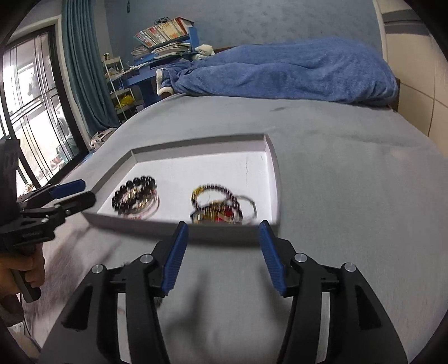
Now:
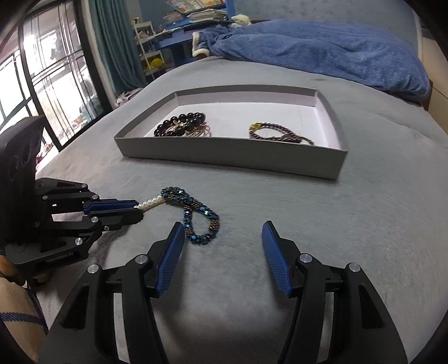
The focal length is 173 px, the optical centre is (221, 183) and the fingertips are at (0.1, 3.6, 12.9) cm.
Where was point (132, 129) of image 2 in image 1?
[96, 192]
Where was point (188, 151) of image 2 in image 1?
[137, 227]
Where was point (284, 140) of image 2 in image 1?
[221, 209]
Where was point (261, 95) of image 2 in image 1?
[211, 147]
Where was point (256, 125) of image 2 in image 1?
[199, 189]
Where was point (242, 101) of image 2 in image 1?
[194, 155]
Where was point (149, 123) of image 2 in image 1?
[110, 185]
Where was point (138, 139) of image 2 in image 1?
[97, 215]
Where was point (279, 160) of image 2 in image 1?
[210, 236]
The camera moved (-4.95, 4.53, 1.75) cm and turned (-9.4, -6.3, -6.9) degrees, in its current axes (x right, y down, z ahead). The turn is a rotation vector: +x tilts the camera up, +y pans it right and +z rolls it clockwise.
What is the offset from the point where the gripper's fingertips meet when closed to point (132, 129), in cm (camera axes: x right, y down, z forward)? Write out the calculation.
In image 1: (96, 192)
Lens distortion: too large to triangulate
Estimated depth ≈ 24.4 cm
Right of the camera ≈ -14.6 cm
Down from the camera ≈ -8.8 cm
Offset = (right, down, depth) - fingertips = (-14.6, -8.8, 24.4) - (0.1, 3.6, 12.9) = (-14.7, -12.4, 11.5) cm
Would closing now pinch that exact spot? no
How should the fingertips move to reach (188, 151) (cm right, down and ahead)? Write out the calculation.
In image 1: (137, 227)
Lens distortion: too large to triangulate
Estimated depth ≈ 18.2 cm
Right of the camera = (x - centre x) · depth / focal length = (188 - 221) · 18.2 / 173 = -3.5 cm
Down from the camera = (y - centre y) · depth / focal length = (151 - 183) · 18.2 / 173 = -3.4 cm
Offset = (right, down, depth) - fingertips = (-3.5, -3.4, 18.2) - (0.1, 3.6, 12.9) = (-3.6, -7.0, 5.3) cm
Would closing now pinch that exact spot? no
